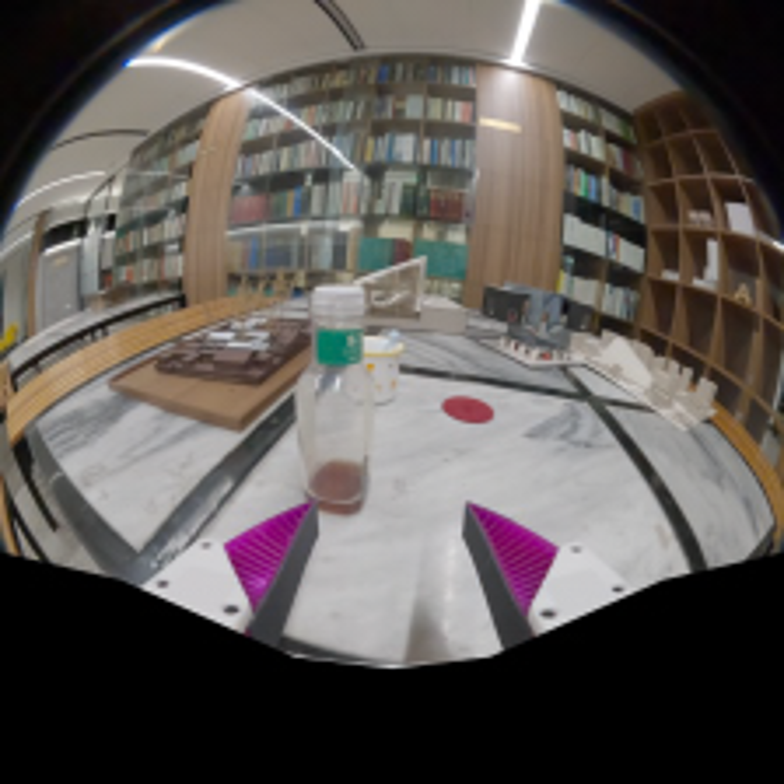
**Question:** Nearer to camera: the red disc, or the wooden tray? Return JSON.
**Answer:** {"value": "wooden tray"}

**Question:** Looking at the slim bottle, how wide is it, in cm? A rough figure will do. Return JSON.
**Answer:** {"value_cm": 6}

